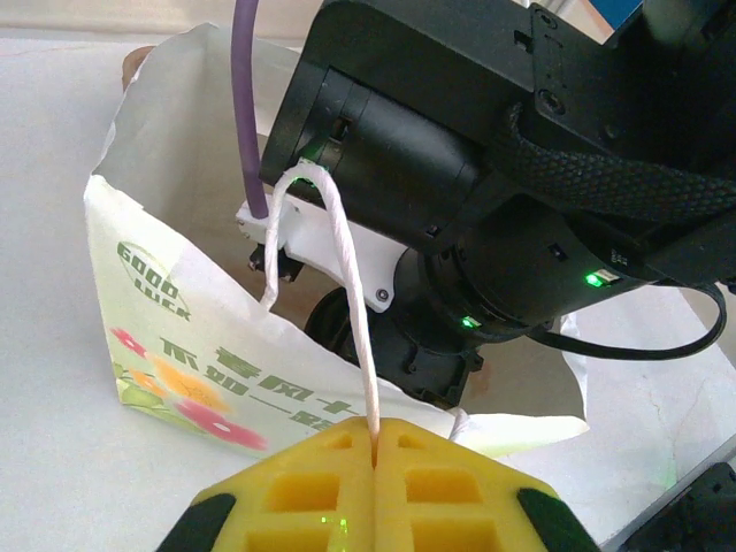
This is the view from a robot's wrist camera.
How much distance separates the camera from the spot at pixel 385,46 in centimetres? 9.8 cm
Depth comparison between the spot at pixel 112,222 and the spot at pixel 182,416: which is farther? the spot at pixel 182,416
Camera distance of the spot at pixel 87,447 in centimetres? 33.2 cm
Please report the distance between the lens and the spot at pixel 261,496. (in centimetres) 6.3 cm
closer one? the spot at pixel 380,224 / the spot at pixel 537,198 the spot at pixel 537,198
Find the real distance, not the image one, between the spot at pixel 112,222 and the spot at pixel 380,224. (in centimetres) 8.8 cm
